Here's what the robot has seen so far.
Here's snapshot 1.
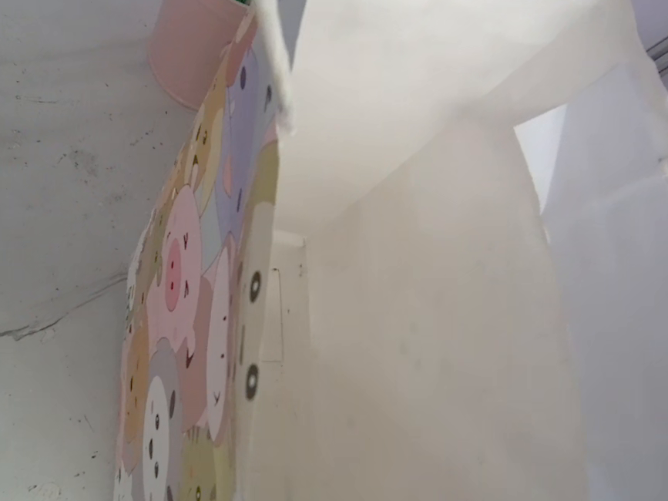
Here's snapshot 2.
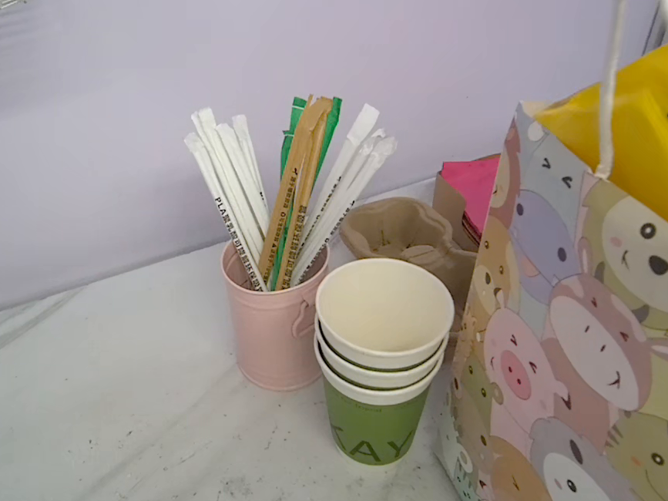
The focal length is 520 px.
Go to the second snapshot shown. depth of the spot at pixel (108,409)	454mm
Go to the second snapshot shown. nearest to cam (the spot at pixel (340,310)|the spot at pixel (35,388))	the spot at pixel (340,310)
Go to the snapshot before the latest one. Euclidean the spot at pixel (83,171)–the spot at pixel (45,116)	48mm
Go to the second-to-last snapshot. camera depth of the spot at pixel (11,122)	346mm
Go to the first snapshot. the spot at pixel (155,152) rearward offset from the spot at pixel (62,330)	77mm
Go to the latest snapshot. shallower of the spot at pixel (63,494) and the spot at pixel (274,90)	the spot at pixel (63,494)
